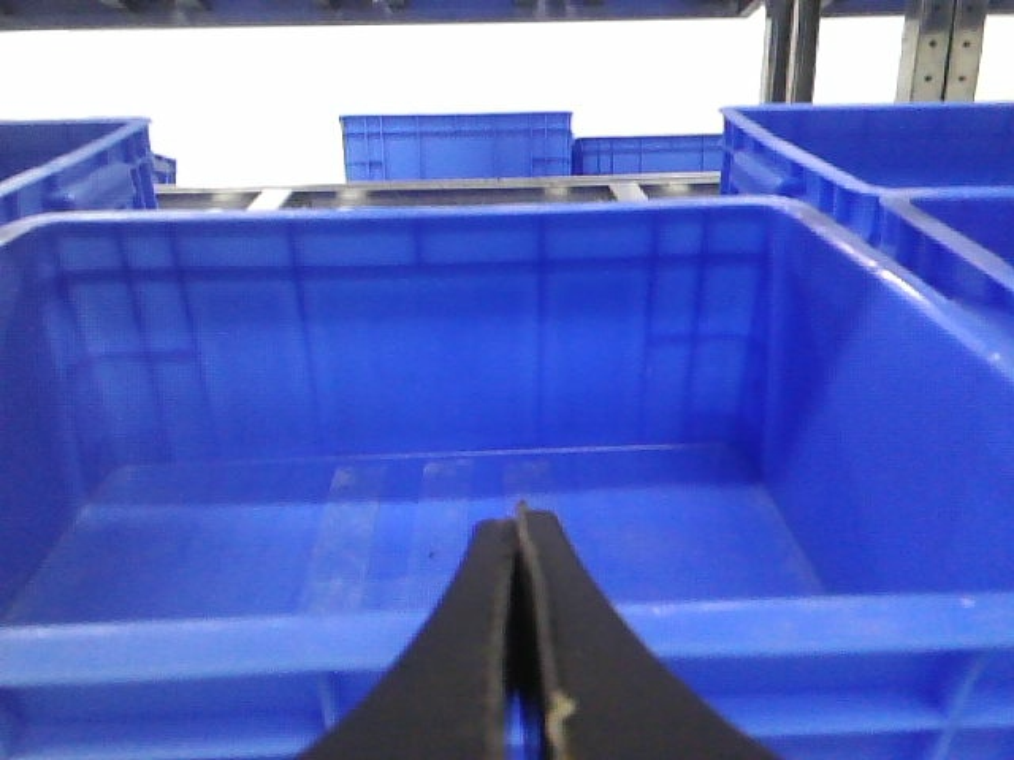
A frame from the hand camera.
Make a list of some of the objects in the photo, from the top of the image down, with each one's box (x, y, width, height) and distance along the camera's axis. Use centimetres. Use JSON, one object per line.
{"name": "blue plastic bin", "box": [722, 103, 292, 139], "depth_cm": 69.0}
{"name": "blue plastic bin", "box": [341, 112, 231, 68], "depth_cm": 119.6}
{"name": "blue plastic bin", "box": [0, 119, 157, 106], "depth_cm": 53.8}
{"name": "blue plastic bin", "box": [574, 135, 148, 39], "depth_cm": 139.4}
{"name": "blue plastic bin", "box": [881, 188, 133, 151], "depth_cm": 35.9}
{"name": "blue plastic bin", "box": [0, 198, 1014, 562], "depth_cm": 47.8}

